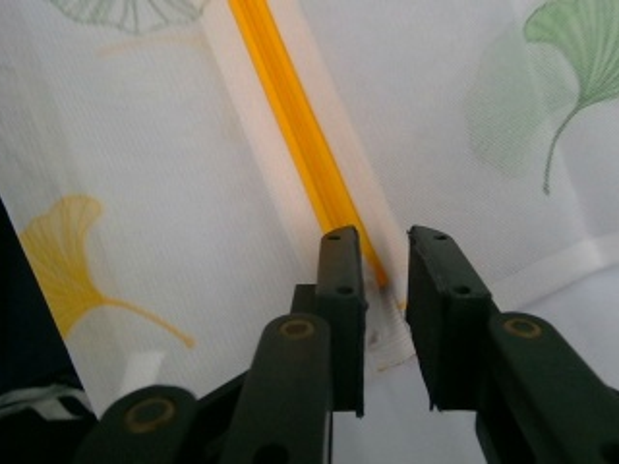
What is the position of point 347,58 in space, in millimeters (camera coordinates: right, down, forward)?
(12, -53, 128)

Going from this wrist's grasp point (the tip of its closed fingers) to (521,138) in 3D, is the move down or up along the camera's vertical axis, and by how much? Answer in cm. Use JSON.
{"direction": "up", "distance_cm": 3.7}

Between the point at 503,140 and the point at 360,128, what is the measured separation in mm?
47

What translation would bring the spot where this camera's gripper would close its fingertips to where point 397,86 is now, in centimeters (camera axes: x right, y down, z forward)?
(0.9, -5.2, 1.8)

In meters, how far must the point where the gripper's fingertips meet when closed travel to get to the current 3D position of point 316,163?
0.030

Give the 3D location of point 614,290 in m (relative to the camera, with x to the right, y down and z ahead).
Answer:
(0.104, 0.020, 0.134)

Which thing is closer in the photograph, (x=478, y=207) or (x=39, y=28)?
(x=39, y=28)

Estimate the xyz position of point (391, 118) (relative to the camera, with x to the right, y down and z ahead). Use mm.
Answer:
(26, -35, 129)

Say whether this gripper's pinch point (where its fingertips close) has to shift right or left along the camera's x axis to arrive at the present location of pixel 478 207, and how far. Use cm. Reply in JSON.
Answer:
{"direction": "right", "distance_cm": 3.6}

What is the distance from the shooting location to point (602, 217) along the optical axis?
0.421 feet

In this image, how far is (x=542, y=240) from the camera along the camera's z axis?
13.1cm

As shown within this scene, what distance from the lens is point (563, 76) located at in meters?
0.125

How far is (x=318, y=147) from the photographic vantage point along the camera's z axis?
0.367ft

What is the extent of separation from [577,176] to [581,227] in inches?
0.65

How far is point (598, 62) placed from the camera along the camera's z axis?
0.122m

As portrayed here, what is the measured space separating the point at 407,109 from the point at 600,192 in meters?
0.068

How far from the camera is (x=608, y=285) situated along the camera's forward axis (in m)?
0.134

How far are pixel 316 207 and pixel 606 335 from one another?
11.1 cm

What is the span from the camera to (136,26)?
0.111m

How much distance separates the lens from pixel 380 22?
130mm

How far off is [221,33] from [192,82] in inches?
0.69

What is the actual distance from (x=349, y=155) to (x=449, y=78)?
0.045 metres

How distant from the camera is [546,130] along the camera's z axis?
0.128m
